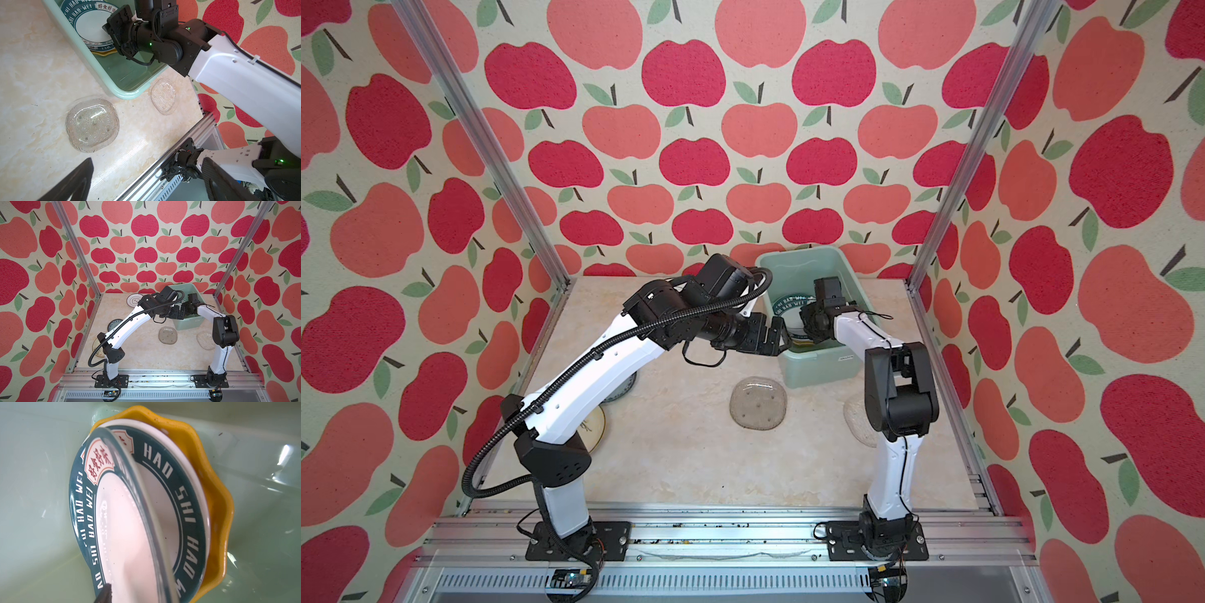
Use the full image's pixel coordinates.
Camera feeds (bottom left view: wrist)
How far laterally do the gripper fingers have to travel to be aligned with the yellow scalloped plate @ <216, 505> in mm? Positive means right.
57
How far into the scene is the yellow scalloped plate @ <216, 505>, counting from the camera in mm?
91
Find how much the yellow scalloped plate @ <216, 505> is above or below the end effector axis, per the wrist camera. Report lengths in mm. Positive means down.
-50
